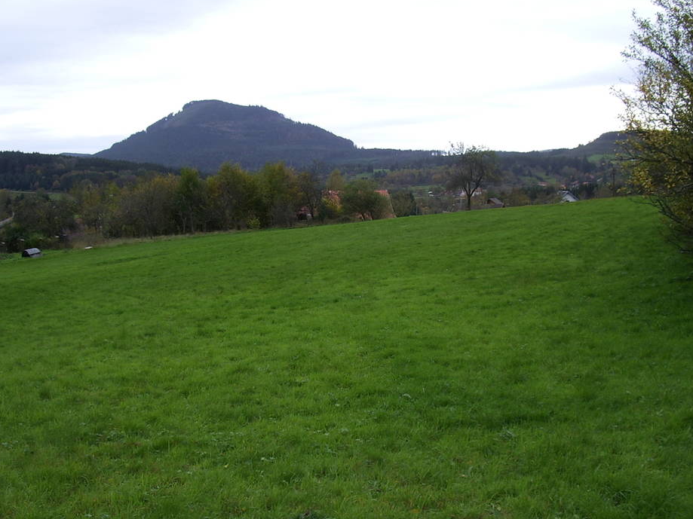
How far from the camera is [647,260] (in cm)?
1844

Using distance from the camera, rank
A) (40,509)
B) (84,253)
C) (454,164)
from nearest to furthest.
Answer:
(40,509)
(84,253)
(454,164)

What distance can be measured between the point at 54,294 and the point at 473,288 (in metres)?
20.4

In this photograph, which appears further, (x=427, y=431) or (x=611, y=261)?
(x=611, y=261)

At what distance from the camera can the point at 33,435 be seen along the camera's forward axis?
27.5 ft

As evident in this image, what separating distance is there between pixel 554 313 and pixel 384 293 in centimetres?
644

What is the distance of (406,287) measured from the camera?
19.4m

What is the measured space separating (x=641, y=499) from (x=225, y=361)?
9.00 m

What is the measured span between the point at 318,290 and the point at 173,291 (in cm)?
739

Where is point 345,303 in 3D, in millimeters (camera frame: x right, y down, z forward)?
(-31, 1588, 17810)

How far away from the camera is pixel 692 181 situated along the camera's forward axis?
38.2 feet

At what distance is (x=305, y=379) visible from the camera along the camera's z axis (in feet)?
34.5

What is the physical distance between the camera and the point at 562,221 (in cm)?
2990

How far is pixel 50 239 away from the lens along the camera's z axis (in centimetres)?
7039

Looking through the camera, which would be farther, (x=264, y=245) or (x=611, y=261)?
(x=264, y=245)

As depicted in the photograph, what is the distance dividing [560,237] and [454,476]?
69.5 ft

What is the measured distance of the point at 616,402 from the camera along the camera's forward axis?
8.62m

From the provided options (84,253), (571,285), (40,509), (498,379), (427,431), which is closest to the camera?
(40,509)

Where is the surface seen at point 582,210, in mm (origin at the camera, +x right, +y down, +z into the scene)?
(15947, -3323, 33063)

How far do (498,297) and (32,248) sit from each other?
68.0 metres

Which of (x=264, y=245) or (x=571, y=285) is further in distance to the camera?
(x=264, y=245)

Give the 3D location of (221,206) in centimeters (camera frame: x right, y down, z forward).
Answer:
(-1687, -722, 6536)

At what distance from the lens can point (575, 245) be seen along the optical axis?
2284 centimetres
